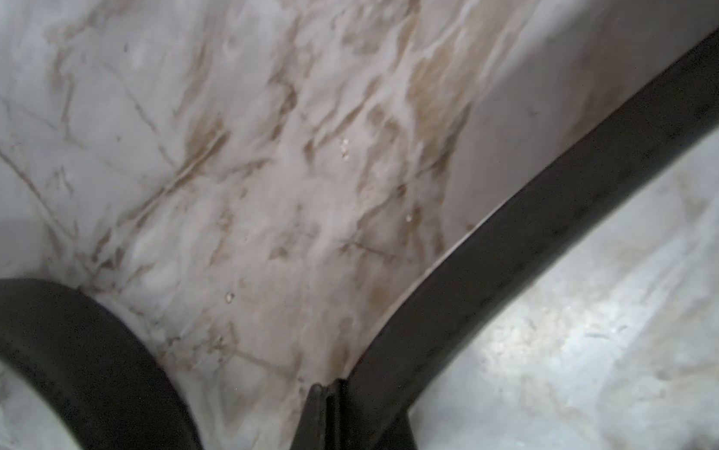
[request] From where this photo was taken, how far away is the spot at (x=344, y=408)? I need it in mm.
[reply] 79 mm.
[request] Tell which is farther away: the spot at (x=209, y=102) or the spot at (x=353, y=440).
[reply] The spot at (x=209, y=102).
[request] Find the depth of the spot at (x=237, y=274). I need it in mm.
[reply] 94 mm.
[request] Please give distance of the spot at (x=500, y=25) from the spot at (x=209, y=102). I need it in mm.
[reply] 85 mm.
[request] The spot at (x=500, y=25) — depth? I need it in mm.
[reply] 78 mm.
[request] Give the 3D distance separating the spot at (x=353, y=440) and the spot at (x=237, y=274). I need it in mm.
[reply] 58 mm.
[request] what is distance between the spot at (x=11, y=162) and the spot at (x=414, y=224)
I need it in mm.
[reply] 150 mm.
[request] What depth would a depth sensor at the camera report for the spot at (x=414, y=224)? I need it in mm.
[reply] 86 mm.
